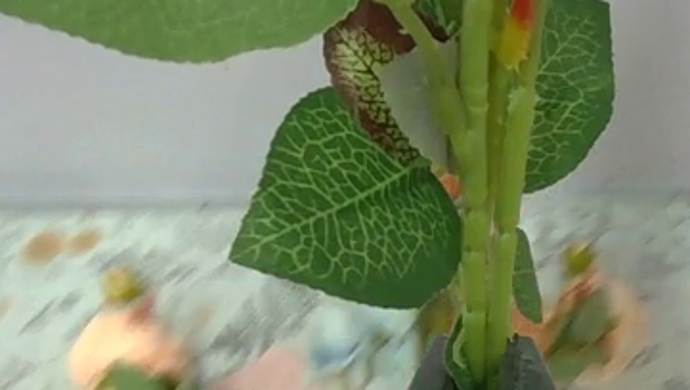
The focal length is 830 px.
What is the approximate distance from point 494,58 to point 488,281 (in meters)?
0.034

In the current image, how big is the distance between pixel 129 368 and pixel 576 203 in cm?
36.8

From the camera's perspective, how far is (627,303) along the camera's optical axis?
0.568 meters

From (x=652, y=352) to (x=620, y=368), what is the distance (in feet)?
0.089

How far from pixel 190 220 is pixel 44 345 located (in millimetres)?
158

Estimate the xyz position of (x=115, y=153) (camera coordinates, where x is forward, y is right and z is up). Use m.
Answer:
(0.770, -0.195, 0.034)

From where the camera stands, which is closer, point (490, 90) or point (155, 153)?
point (490, 90)

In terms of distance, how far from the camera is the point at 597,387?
56.7 cm

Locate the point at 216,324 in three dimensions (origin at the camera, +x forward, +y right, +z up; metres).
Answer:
(0.698, -0.101, -0.107)

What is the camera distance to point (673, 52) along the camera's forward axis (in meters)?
0.551

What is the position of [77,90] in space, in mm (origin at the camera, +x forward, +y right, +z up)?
(717, -209, 82)

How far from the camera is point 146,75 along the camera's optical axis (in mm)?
684

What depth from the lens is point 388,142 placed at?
0.115 m

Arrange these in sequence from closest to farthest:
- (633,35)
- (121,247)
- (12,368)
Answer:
(633,35)
(12,368)
(121,247)

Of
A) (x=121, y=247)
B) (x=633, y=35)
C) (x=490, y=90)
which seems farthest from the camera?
(x=121, y=247)

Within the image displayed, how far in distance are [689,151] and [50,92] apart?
515mm

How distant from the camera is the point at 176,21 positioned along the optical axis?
0.097 meters

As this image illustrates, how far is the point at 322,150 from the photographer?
4.44 inches

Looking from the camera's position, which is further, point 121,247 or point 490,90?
point 121,247

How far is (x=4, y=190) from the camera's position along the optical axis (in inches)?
33.60

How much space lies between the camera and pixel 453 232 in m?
0.118

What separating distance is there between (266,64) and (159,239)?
219mm
